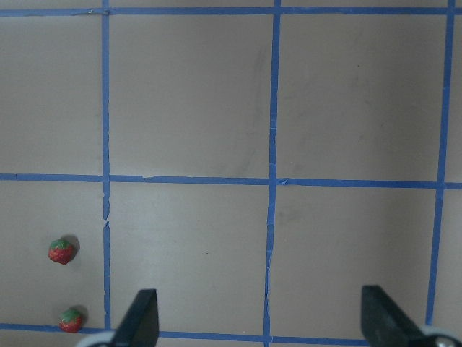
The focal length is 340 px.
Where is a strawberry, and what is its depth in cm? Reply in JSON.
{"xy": [61, 251], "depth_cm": 47.7}
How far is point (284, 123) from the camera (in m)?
0.473
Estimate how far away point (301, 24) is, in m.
0.460
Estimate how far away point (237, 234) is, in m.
0.490
